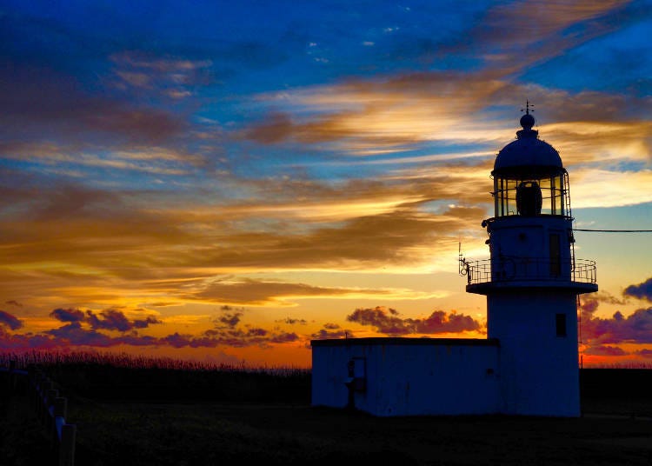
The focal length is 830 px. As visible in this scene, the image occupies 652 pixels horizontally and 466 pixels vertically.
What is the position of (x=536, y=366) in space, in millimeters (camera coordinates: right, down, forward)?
(8004, 5067, 31438)

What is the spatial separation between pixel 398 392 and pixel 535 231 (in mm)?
8198

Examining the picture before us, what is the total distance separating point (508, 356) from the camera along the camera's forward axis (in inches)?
1253

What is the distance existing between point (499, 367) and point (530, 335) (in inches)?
68.3

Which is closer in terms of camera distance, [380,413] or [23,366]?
[380,413]

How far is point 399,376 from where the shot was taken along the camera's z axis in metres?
29.5

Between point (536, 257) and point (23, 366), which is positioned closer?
point (536, 257)

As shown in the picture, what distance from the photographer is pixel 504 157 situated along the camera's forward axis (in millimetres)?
32094

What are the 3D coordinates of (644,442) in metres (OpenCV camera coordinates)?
(8.71, 5.72, 22.64)

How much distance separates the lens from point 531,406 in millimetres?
31391

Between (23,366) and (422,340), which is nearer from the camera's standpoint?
(422,340)

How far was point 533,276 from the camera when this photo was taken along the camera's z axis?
31.3 meters

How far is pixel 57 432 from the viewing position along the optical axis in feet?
39.0

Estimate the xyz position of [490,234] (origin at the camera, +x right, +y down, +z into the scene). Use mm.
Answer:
(6510, 52, 32719)

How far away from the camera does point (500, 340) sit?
32.0 meters

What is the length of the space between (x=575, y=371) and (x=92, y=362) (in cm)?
2732

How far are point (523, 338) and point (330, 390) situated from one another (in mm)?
7748

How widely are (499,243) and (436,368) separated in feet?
18.5

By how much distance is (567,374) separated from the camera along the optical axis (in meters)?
31.5

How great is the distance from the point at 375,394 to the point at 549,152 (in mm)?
11485

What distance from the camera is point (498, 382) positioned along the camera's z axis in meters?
31.7
